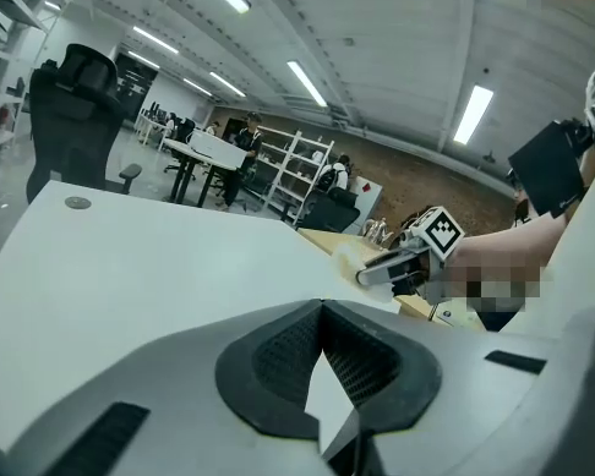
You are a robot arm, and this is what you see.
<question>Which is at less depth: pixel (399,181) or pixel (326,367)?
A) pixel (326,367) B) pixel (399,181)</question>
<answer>A) pixel (326,367)</answer>
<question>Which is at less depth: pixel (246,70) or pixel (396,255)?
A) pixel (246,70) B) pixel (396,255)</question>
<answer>B) pixel (396,255)</answer>
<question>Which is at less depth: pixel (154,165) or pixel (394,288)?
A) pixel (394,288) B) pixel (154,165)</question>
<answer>A) pixel (394,288)</answer>
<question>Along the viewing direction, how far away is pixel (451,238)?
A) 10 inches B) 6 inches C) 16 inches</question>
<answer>A) 10 inches</answer>
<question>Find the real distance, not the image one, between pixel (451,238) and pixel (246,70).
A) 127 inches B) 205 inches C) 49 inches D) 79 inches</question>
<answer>B) 205 inches</answer>
